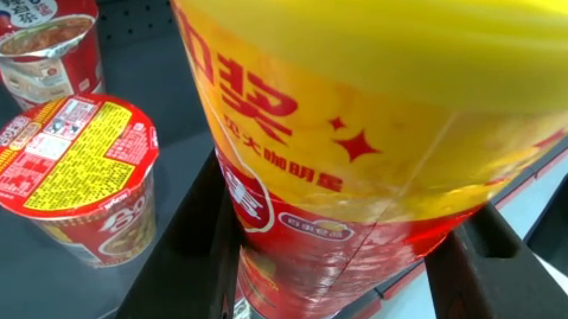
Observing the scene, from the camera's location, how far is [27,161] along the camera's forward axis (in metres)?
0.22

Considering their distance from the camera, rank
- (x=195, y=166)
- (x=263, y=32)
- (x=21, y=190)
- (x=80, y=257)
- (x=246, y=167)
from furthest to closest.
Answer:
(x=195, y=166) → (x=80, y=257) → (x=21, y=190) → (x=246, y=167) → (x=263, y=32)

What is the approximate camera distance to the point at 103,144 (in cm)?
23.4

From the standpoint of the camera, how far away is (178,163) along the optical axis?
1.180 feet

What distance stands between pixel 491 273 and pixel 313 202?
4.1 cm

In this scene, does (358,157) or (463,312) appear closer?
(358,157)

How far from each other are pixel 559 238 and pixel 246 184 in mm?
560

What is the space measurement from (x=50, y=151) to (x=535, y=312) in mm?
242

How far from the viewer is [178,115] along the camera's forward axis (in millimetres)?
395

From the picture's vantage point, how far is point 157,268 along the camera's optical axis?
7.6 centimetres

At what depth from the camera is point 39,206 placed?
8.05 inches

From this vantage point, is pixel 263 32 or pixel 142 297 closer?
pixel 263 32

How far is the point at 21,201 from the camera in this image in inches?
8.09

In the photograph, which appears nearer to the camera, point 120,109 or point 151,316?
point 151,316

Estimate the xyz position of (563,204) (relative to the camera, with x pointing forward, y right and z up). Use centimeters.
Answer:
(52.4, 38.7, -6.2)

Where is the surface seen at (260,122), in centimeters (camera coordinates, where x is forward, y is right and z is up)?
(5.2, -0.3, 0.5)

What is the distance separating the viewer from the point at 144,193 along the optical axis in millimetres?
242

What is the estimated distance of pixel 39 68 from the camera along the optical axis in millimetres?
286

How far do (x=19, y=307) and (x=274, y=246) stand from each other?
272 millimetres

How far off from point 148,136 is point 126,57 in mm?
233

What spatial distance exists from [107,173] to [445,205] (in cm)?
20.4

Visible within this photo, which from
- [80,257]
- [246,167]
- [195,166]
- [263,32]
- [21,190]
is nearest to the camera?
[263,32]

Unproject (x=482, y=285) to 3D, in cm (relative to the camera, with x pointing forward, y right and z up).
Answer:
(7.2, 3.7, -2.4)
